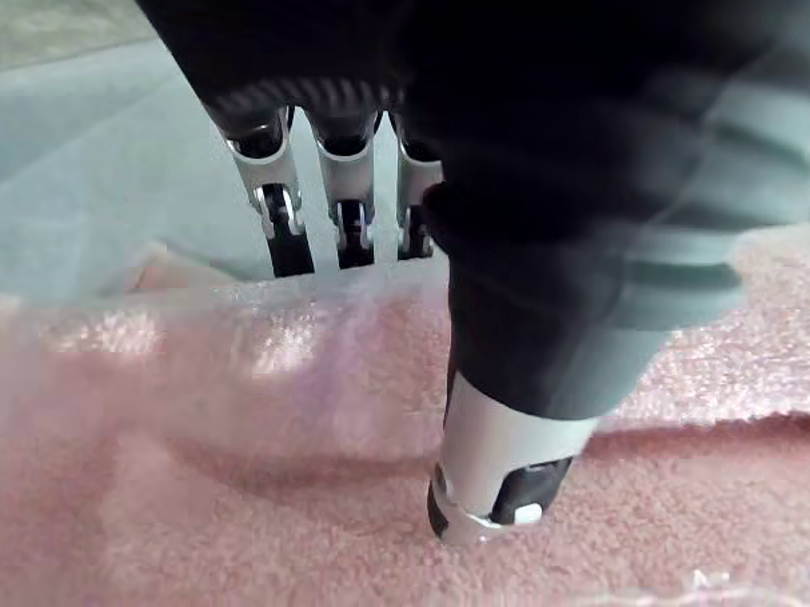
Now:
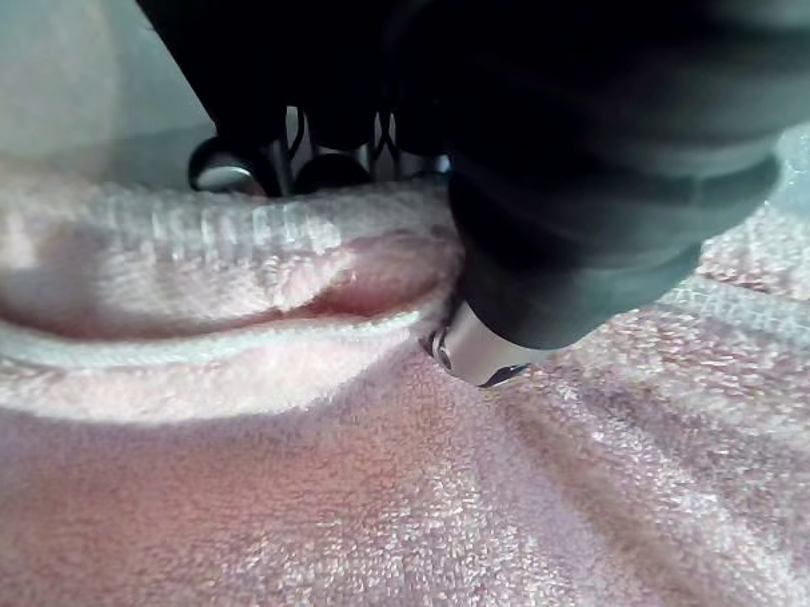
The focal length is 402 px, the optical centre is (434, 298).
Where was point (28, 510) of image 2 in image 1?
out of view
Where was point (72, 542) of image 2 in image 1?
out of view
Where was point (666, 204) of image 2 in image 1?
on the gripper
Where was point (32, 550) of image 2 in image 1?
out of view
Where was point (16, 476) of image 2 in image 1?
out of view
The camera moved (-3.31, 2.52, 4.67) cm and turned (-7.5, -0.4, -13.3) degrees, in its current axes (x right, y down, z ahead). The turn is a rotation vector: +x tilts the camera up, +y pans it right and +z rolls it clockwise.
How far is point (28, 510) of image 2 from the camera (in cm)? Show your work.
Same point in image 1: out of view, so can't triangulate
Depth ≈ 10.8 cm
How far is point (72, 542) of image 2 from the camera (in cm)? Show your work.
Same point in image 1: out of view, so can't triangulate
Depth ≈ 10.7 cm
